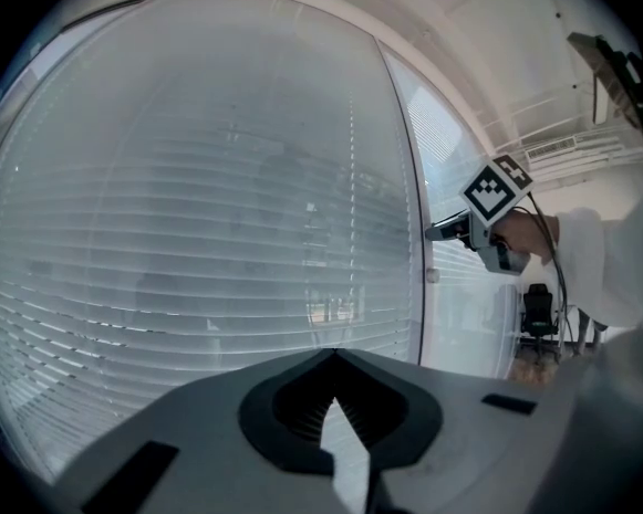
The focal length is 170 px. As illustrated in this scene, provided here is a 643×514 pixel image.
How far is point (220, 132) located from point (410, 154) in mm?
410

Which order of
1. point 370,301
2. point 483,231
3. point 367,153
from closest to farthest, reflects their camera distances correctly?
point 483,231 < point 370,301 < point 367,153

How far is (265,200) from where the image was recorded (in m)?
0.22

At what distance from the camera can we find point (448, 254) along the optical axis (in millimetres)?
385

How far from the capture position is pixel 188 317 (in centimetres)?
16.2

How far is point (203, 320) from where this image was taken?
0.554 ft

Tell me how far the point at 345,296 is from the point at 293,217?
0.467 ft

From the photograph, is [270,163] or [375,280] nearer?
[270,163]

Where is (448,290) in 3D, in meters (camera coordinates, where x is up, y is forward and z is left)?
(-0.086, 0.368, -0.337)

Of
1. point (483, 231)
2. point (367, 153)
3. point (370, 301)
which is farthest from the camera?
point (367, 153)

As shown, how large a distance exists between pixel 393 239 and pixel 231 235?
277 mm

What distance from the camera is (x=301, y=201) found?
24.1cm

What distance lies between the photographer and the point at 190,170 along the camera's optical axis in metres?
0.18

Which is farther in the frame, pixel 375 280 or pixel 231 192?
pixel 375 280

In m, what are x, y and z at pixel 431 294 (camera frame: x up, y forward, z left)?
(-0.077, 0.299, -0.226)

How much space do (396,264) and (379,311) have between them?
9.7cm

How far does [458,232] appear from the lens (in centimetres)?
22.2

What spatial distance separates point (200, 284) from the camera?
174 mm

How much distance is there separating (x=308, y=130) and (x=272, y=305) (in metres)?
0.29

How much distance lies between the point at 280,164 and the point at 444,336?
0.53 metres

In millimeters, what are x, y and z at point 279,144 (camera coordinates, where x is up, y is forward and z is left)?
(178, 234, 67)

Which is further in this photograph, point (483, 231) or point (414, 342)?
point (414, 342)

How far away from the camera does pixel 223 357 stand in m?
0.17
